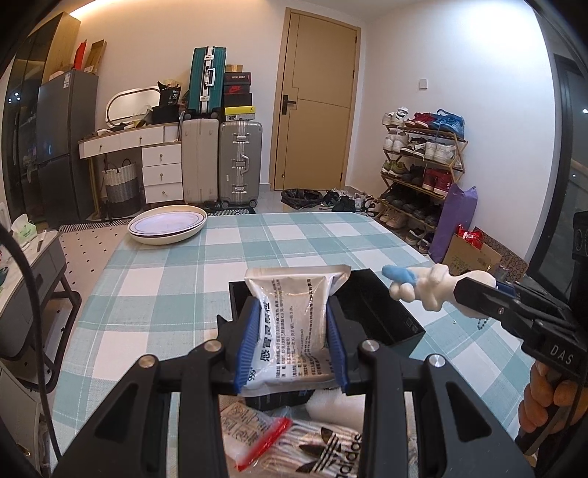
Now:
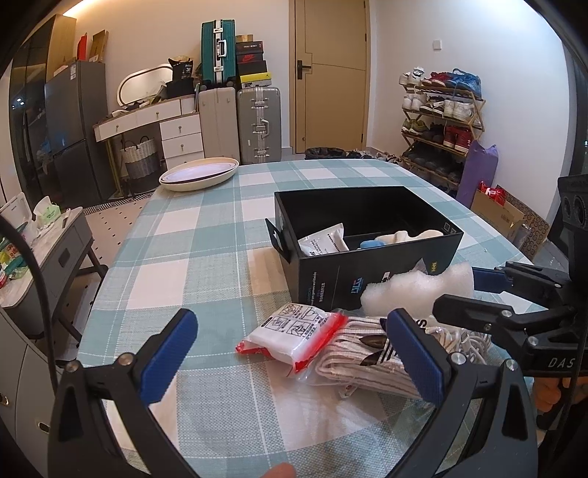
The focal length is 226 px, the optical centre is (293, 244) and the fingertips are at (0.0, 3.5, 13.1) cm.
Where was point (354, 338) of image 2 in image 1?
[295, 442]
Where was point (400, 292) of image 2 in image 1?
[342, 407]
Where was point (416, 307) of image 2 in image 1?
[356, 421]
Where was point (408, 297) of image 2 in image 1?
[349, 411]
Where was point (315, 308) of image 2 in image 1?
[260, 414]
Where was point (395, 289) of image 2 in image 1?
[338, 405]
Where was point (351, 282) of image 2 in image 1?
[297, 389]
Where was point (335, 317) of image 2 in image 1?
[279, 423]
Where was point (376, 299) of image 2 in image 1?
[320, 408]
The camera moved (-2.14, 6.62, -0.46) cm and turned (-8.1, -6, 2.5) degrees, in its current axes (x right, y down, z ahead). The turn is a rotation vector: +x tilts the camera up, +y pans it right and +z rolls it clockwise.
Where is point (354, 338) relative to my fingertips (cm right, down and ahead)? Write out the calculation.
In image 1: (295, 442)
Lens distortion: too large to triangulate
Depth: about 14.4 cm
Right of the camera: about 4.3 cm
Down from the camera: about 6.5 cm
Offset = (right, down, depth) - fingertips = (4.3, 6.5, 14.4) - (0.0, 3.5, 13.1) = (4.3, 3.0, 1.3) cm
Between the fingers? no
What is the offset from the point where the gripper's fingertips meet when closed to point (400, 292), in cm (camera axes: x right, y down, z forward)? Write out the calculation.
In image 1: (342, 407)
Lens distortion: too large to triangulate
Depth: about 15.1 cm
Right of the camera: about 8.0 cm
Down from the camera: about 3.5 cm
Offset = (right, down, depth) - fingertips = (8.0, 3.5, 15.1) - (0.0, 3.5, 13.1) = (8.0, 0.0, 2.0) cm
Between the fingers? no
